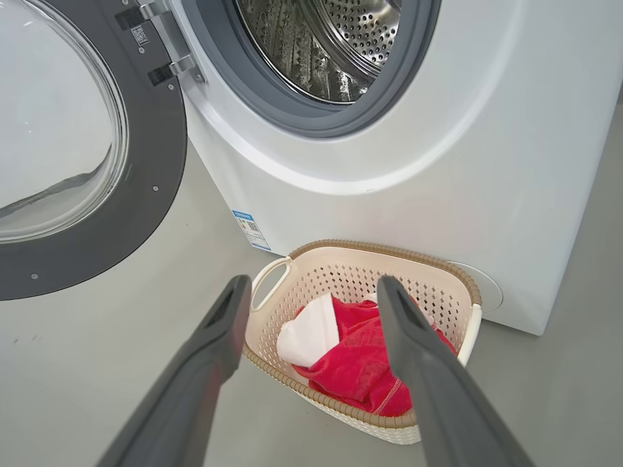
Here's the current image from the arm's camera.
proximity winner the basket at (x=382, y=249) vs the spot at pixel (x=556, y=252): The spot at pixel (x=556, y=252)
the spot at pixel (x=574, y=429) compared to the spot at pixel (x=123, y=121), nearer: The spot at pixel (x=574, y=429)
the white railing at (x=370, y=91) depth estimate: White railing not visible
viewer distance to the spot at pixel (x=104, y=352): 656 mm
